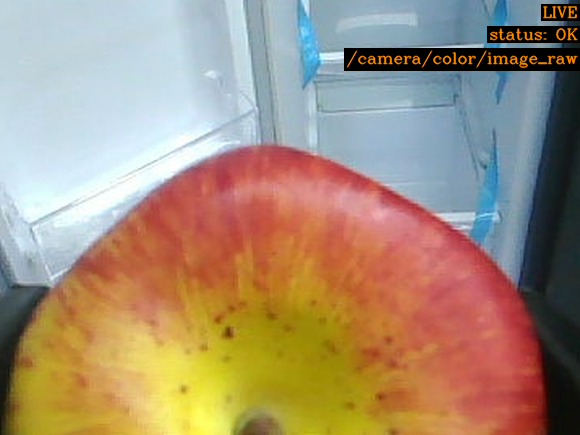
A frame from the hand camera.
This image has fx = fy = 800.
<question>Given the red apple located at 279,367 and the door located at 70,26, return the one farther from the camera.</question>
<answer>The door.</answer>
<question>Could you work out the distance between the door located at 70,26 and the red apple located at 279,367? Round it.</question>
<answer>72 cm.</answer>
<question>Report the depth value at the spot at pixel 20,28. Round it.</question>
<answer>72 cm.</answer>
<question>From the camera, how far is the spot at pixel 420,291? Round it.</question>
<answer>10 cm.</answer>
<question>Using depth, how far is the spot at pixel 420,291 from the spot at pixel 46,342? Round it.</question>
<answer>4 cm.</answer>
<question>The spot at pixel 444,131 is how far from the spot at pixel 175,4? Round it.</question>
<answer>83 cm.</answer>
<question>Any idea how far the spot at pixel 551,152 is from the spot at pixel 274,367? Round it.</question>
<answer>107 cm.</answer>
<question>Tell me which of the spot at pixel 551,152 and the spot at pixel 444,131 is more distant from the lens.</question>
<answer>The spot at pixel 444,131.</answer>
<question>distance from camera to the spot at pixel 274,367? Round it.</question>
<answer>10 cm.</answer>
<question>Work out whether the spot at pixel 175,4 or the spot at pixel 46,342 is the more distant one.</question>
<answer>The spot at pixel 175,4.</answer>
